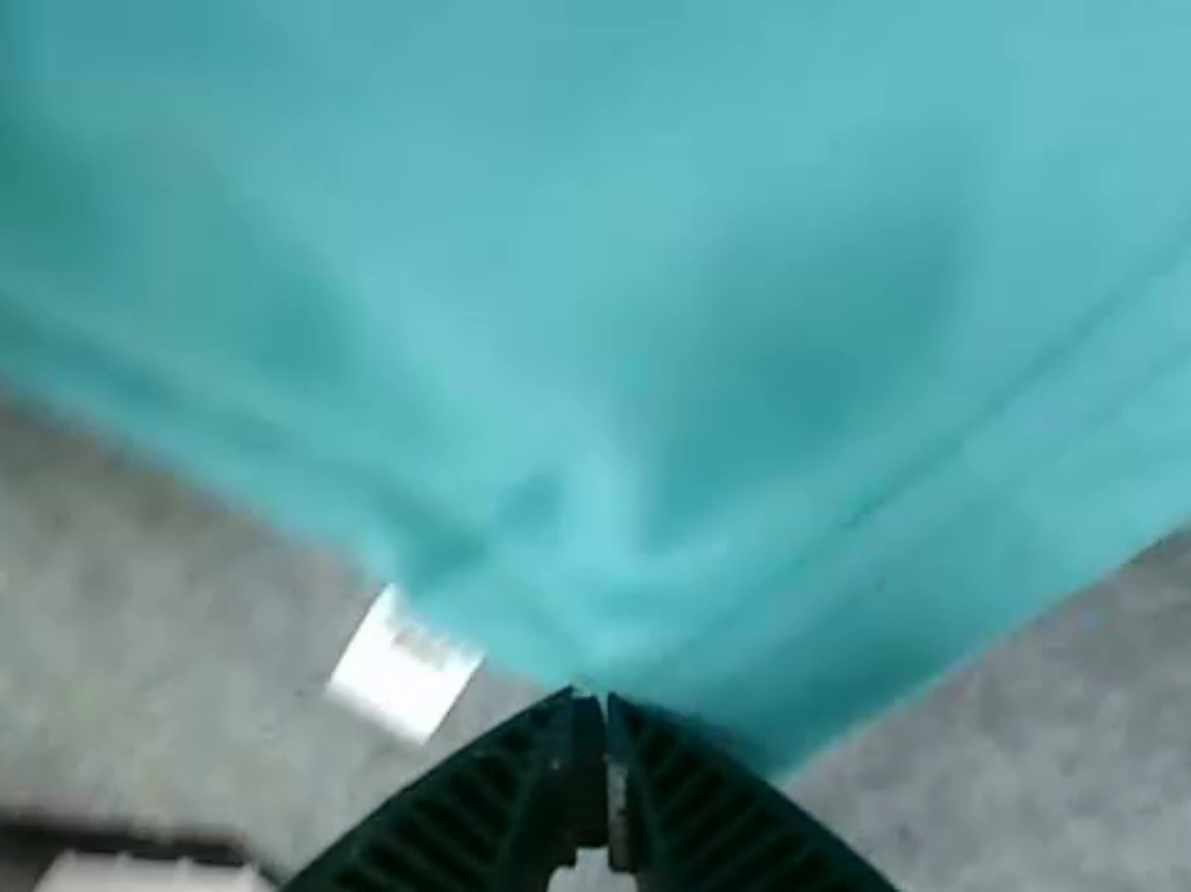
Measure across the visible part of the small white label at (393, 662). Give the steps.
Real size: about 1.9 cm
Edges: (355, 637), (453, 703)
Size in the image = sqrt((453 - 355)^2 + (703 - 637)^2) = 118 px
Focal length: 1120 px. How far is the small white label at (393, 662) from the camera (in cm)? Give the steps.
Distance from the camera = focal length * real size / size in the image = 1120 * 1.9 / 118 = 18.0 cm
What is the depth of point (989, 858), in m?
0.18
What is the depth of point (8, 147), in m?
0.13
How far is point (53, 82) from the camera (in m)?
0.12
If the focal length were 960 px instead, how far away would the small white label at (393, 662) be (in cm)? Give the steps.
Distance from the camera = focal length * real size / size in the image = 960 * 1.9 / 118 = 15.5 cm
